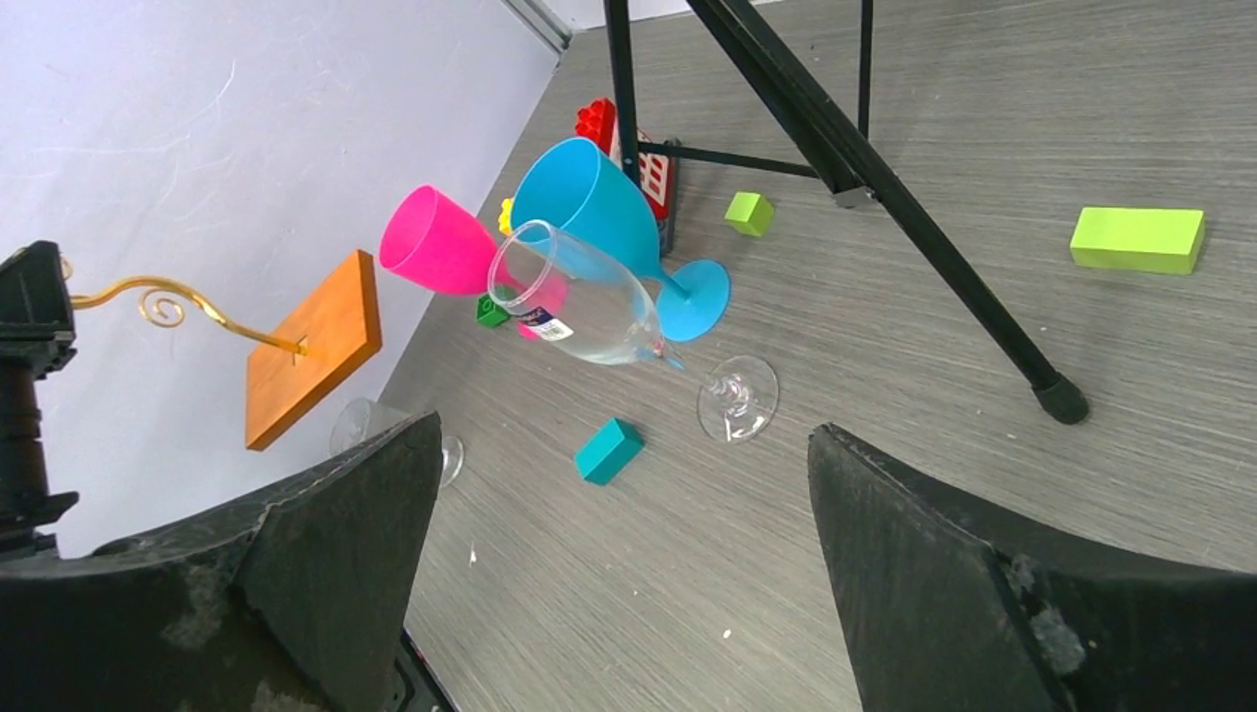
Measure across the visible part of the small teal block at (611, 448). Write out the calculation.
True size ≈ 5.6 cm
Edges: (582, 478), (633, 427)
Size in the image = √((633 - 582)² + (478 - 427)²) = 72 px
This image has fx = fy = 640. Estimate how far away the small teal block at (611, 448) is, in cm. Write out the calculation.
Depth = focal length · true size / size in the image = 640 · 5.6 / 72 = 49.8 cm
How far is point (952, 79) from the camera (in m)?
0.456
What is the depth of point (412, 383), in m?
0.788
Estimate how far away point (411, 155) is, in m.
0.844
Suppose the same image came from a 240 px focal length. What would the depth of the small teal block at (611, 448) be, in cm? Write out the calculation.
Depth = focal length · true size / size in the image = 240 · 5.6 / 72 = 18.7 cm
